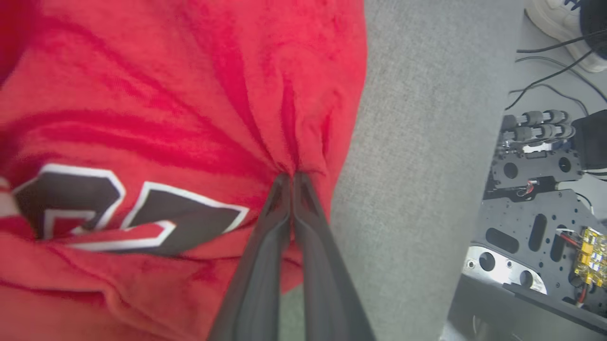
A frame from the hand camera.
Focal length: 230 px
Q1. Depth to the spot at column 396, row 108, please. (Unit: inches) A rough figure will do.
A1. 5

Q2. closer to camera: the spot at column 441, row 51 or the spot at column 79, row 245?
A2. spot at column 79, row 245

Q3. If I'm looking through this camera, how far away is the spot at column 321, row 157? (Unit: inches) A rough figure will do.
A3. 4

Q4. dist the spot at column 122, row 149 to the spot at column 321, row 157? (Unit: inches) A rough figure will do.
A4. 3

Q5. For this image, determine the depth of the spot at column 122, row 149. (Unit: inches) A rough figure will do.
A5. 4

Q6. Is the spot at column 50, row 239 in excess of 6.7 inches from the lens?
A6. no

